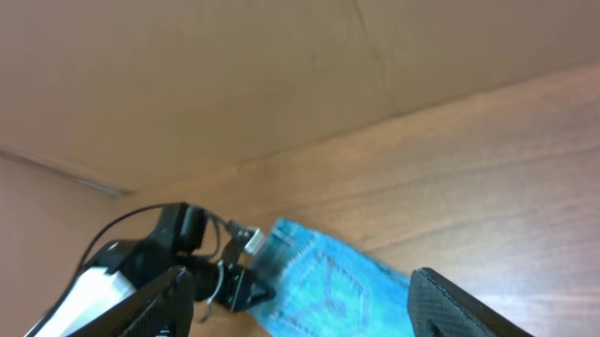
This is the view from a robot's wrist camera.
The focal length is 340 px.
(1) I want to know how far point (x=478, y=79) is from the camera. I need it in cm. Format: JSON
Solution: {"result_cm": 62.4}
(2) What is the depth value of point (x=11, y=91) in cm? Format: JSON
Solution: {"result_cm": 65.1}
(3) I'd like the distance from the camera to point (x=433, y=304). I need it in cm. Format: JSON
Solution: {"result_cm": 7.9}
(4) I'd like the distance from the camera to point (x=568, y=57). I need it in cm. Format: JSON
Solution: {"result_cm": 57.8}
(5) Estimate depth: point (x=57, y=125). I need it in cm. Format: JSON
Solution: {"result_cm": 74.9}
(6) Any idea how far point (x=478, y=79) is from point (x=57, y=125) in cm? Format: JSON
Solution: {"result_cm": 89.5}
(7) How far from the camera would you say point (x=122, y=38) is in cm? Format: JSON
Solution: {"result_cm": 54.5}
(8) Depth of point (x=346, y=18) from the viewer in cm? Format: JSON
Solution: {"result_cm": 51.8}
